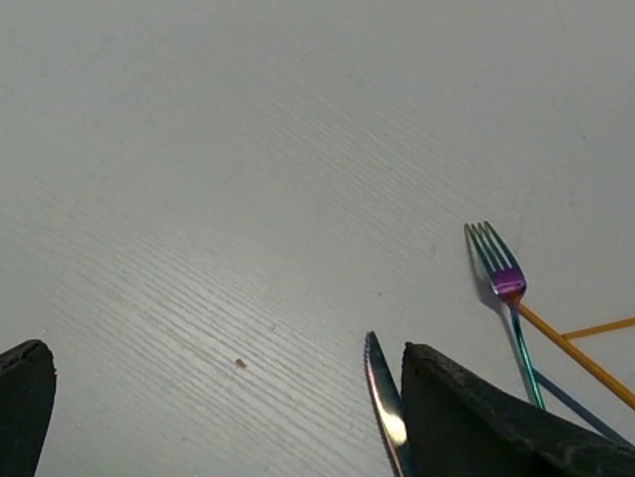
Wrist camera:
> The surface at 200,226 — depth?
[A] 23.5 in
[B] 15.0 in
[B] 15.0 in
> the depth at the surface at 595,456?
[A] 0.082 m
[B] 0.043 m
[A] 0.082 m
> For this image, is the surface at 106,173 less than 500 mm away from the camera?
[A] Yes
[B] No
[A] Yes
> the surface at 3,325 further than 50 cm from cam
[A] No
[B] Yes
[A] No
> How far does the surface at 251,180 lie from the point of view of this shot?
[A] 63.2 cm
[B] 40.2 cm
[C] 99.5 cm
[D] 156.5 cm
[B] 40.2 cm
